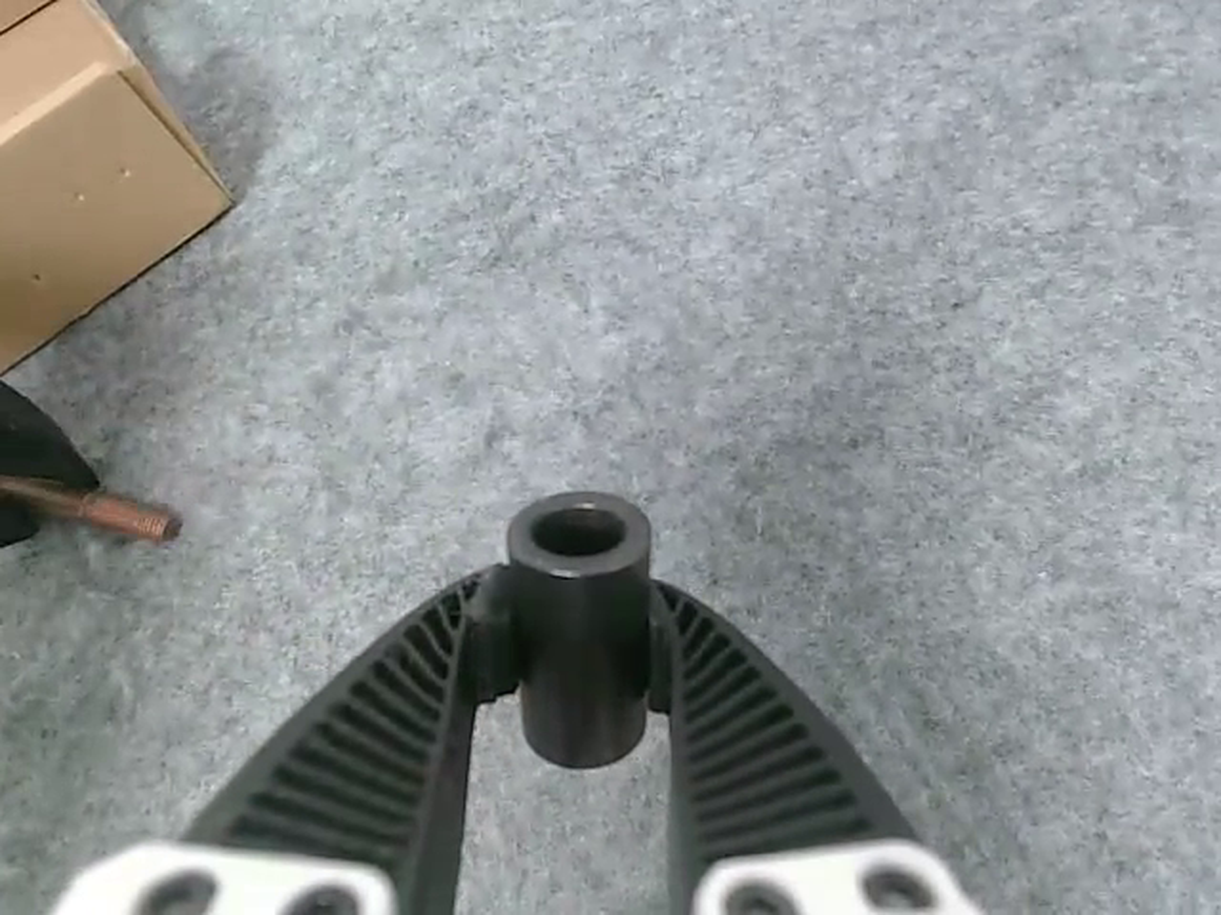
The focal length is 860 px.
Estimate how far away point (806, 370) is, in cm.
26.1
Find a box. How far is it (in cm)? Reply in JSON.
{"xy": [86, 170], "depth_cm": 28.1}
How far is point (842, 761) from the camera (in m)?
0.091
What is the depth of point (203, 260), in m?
0.319
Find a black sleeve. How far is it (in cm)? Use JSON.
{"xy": [579, 670], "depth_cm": 12.1}
